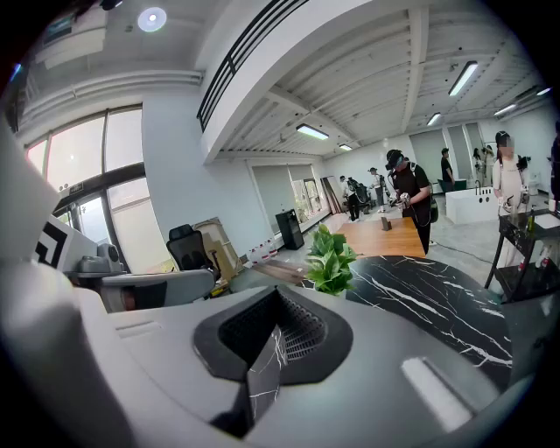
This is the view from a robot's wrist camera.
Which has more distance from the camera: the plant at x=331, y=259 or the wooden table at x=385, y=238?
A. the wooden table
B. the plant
A
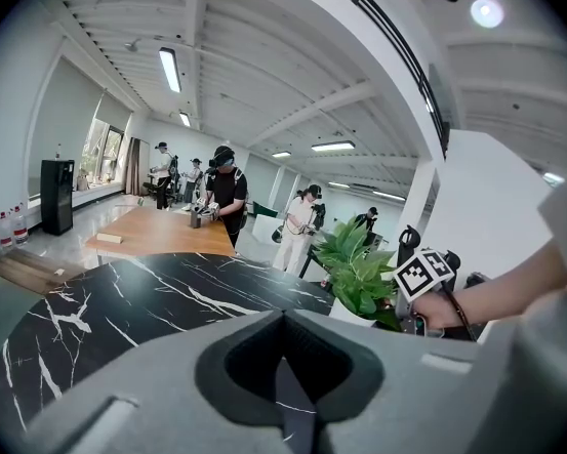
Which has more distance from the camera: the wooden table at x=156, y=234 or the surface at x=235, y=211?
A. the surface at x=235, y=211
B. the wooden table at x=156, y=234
A
